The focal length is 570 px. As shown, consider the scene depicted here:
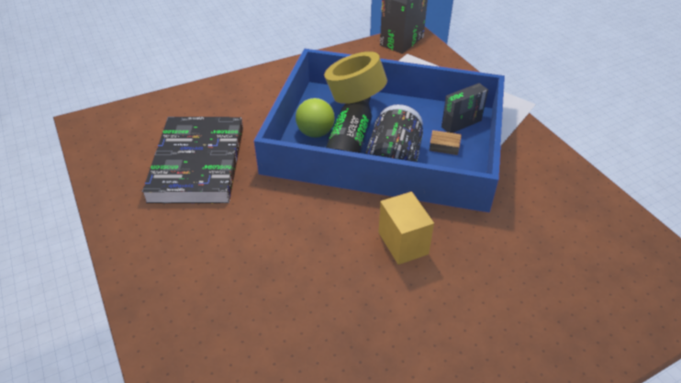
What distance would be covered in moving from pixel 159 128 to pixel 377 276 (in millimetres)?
530

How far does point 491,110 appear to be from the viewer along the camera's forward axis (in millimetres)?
1125

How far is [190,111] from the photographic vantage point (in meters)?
1.13

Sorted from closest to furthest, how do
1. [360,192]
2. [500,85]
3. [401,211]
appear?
[401,211] → [360,192] → [500,85]

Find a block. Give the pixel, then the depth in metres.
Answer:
(445, 142), 1.021 metres

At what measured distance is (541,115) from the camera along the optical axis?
8.806 feet

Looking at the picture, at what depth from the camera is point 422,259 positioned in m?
0.86

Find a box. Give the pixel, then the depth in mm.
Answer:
(463, 107), 1043 mm

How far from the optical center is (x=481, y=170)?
99.9cm

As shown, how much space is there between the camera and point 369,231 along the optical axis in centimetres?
90.3

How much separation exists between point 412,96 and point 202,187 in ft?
1.54

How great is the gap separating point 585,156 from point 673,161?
387 mm

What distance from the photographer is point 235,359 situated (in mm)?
746

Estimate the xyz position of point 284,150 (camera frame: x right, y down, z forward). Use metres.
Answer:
(-0.093, -0.068, 0.943)

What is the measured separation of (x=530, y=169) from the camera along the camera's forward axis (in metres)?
1.01

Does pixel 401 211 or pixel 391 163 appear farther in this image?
pixel 391 163

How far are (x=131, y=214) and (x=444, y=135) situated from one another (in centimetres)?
55.5

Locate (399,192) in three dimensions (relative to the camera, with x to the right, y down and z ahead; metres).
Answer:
(0.099, 0.002, 0.947)

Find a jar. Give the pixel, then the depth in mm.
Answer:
[396,134], 933 mm

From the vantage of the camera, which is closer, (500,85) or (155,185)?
(155,185)
